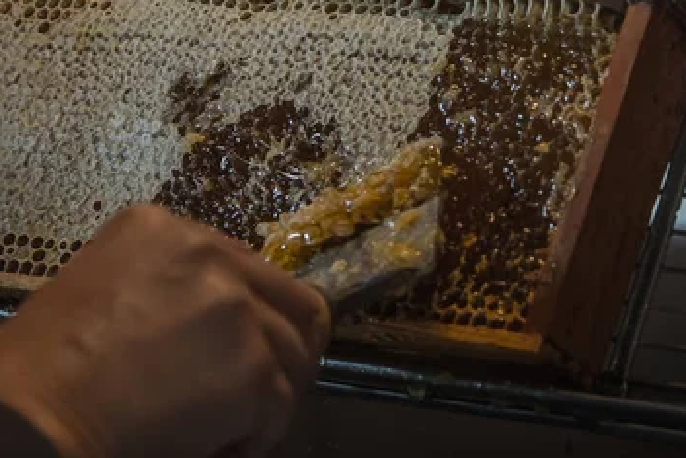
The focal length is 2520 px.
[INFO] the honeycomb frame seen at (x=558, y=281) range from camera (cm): 126.5
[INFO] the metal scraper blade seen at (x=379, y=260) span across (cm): 3.6
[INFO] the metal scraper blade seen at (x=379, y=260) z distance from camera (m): 1.265
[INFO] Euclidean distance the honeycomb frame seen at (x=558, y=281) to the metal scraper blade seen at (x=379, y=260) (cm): 9.1
